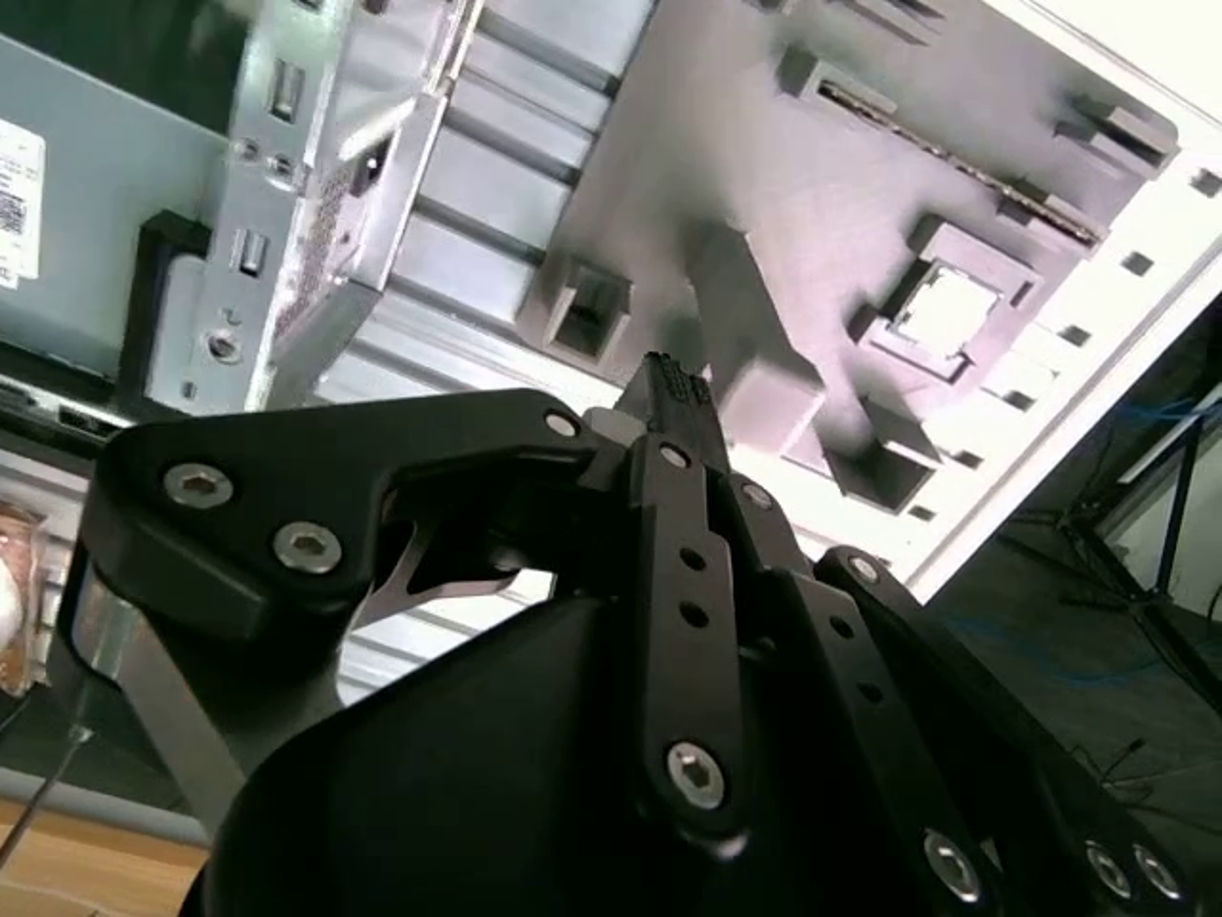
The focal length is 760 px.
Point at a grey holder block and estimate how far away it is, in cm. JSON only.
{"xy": [902, 459], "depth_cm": 37.5}
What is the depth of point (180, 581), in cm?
7.0
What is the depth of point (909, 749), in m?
0.078
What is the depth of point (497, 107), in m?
0.314
